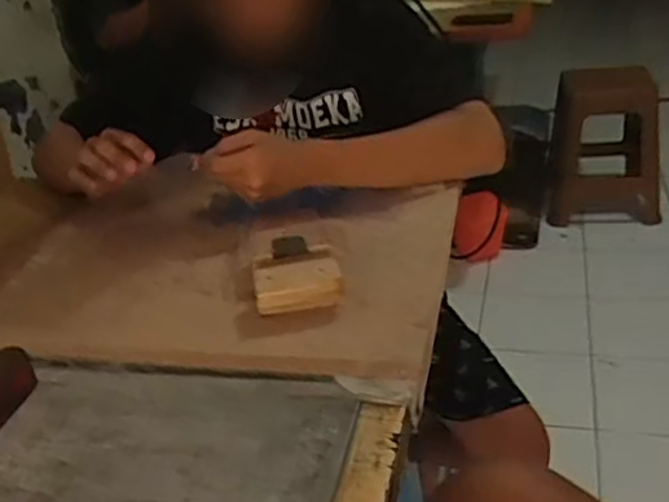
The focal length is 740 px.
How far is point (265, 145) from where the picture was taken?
0.816 metres

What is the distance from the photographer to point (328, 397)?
0.575 meters

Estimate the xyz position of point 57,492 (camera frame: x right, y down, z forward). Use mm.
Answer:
(-198, 173, 520)

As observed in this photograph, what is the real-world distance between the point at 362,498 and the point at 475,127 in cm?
56.0

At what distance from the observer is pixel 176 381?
0.621 m

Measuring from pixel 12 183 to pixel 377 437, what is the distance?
806 mm

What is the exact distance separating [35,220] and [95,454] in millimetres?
501

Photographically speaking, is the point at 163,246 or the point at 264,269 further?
the point at 163,246

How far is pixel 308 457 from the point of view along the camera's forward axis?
1.718 feet

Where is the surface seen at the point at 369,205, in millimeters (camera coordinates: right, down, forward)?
(42, -56, 910)

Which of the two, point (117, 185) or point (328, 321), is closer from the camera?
point (328, 321)

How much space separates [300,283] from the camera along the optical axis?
0.671 metres

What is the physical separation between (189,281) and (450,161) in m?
0.365

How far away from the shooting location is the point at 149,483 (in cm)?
51.6

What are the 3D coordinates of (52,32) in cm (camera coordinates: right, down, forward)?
(-102.4, -79.2, 268.2)

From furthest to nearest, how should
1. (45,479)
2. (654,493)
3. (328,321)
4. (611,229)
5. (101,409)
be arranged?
(611,229), (654,493), (328,321), (101,409), (45,479)

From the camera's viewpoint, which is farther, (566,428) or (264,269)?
(566,428)

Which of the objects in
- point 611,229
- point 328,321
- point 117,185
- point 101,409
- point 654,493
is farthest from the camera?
point 611,229

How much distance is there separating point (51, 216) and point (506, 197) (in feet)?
6.406

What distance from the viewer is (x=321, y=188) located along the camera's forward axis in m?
0.909

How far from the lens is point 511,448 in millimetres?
1132

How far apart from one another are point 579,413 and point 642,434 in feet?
0.523

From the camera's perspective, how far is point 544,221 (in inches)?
109.64
